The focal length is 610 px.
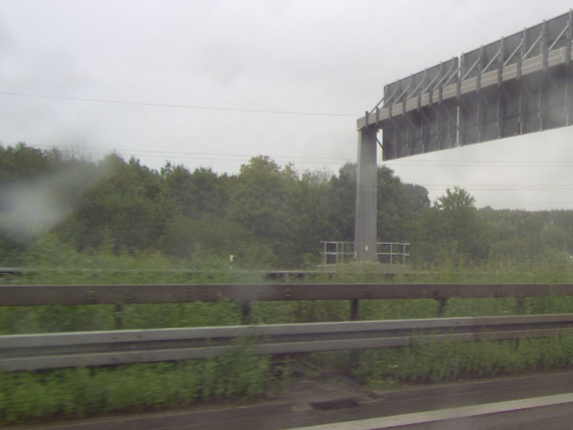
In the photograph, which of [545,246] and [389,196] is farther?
[389,196]

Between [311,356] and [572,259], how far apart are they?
20.1 feet

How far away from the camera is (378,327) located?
7.02 meters

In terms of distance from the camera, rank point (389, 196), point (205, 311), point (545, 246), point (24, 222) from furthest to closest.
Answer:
point (389, 196)
point (24, 222)
point (545, 246)
point (205, 311)

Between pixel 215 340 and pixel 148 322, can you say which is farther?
pixel 148 322

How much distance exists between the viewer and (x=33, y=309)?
21.9ft

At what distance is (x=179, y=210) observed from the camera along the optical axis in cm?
4985

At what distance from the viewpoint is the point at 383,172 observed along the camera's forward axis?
4971cm

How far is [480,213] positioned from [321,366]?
53777mm

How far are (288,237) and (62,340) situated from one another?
44.7 metres

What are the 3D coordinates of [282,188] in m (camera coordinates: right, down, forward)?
(-0.19, -2.22, 53.76)

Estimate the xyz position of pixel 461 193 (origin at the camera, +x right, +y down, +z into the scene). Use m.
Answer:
(17.07, -2.15, 57.77)

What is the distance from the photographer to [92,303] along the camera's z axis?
21.6 ft

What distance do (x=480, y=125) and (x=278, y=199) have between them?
1190 inches

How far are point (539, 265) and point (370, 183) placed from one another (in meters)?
21.9

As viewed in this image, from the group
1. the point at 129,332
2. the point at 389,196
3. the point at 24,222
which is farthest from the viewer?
the point at 389,196

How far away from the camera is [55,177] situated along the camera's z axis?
50.6 meters

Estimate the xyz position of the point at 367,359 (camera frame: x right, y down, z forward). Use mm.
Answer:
(943, 1619, 6968)

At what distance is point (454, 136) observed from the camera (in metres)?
25.7

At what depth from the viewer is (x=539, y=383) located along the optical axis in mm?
7405

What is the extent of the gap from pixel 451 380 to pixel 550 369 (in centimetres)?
157

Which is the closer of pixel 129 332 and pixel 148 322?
pixel 129 332

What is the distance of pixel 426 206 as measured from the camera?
195ft
